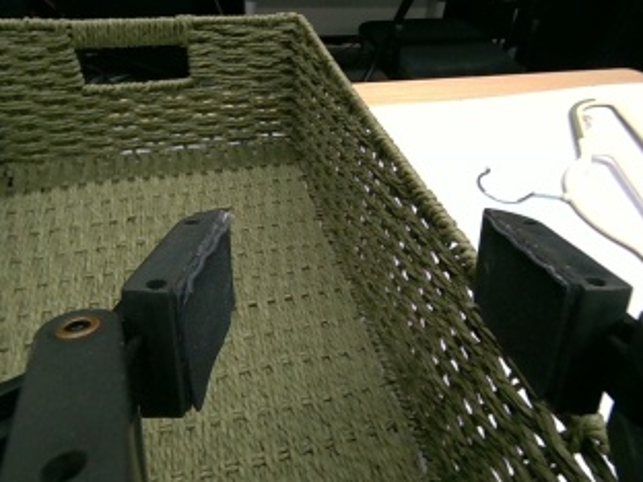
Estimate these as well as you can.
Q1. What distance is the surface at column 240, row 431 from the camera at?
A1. Roughly 22.9 cm from the viewpoint.

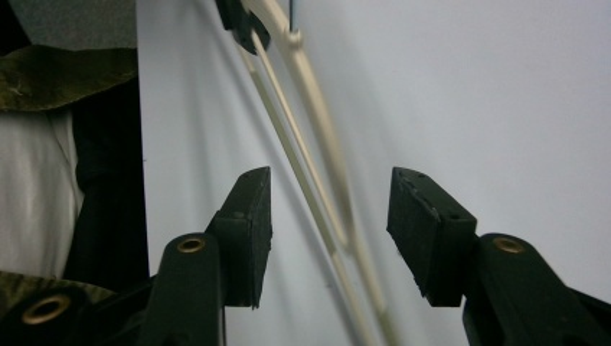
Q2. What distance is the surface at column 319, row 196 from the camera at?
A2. Roughly 24.3 cm from the viewpoint.

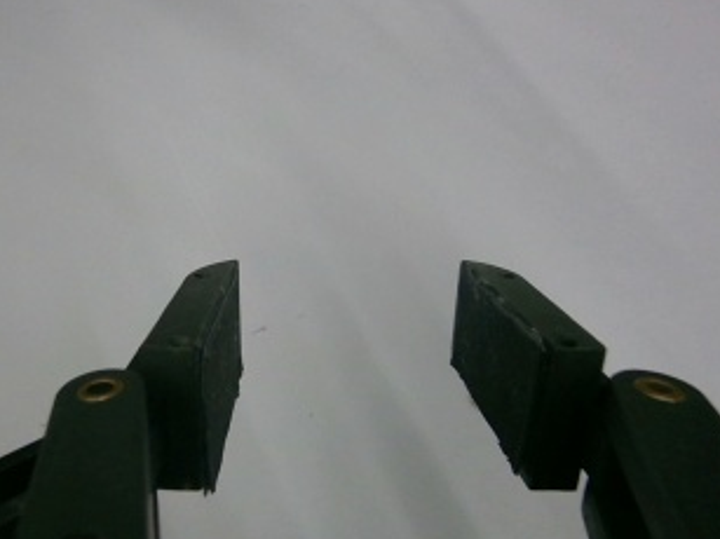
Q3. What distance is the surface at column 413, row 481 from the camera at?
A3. Roughly 20.6 cm from the viewpoint.

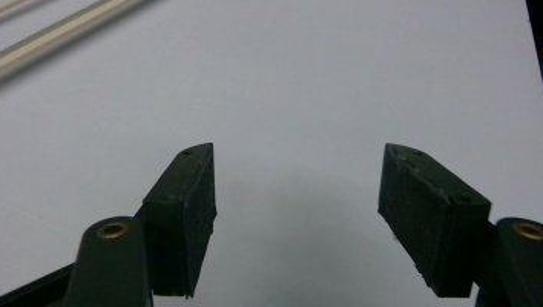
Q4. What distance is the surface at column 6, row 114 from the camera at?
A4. Roughly 18.2 cm from the viewpoint.

